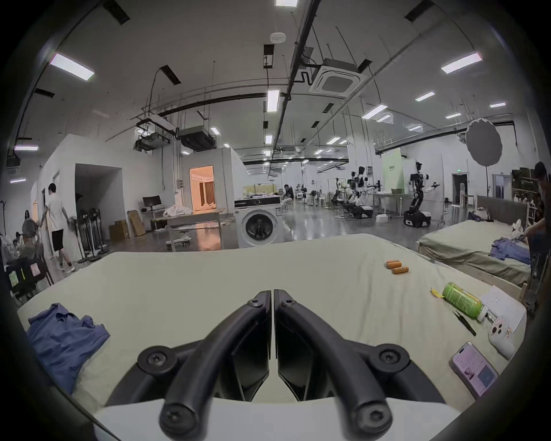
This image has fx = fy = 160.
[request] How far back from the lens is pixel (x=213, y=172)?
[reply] ~21.1 ft
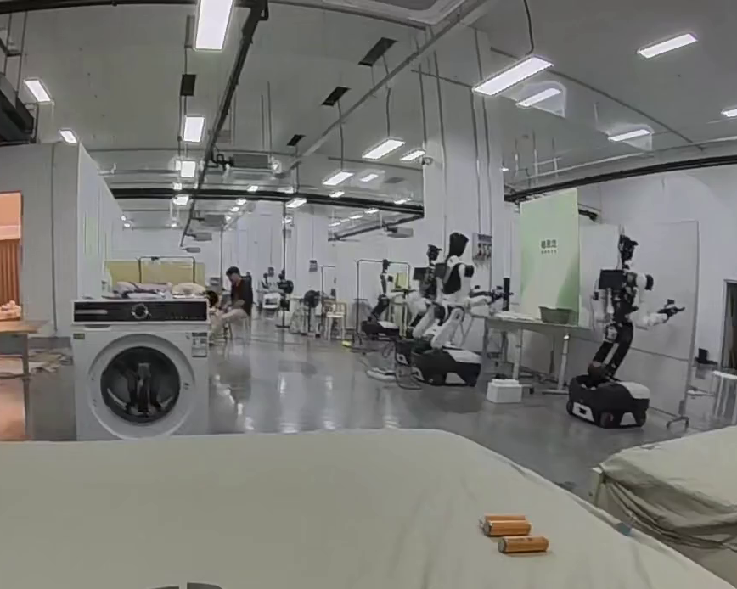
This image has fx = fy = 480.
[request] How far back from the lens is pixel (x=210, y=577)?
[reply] ~1.4 ft
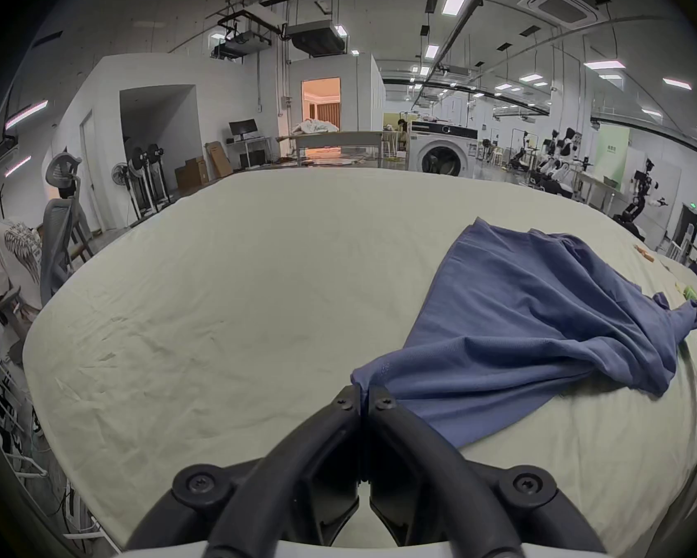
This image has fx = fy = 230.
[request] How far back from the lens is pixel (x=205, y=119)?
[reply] ~12.3 ft
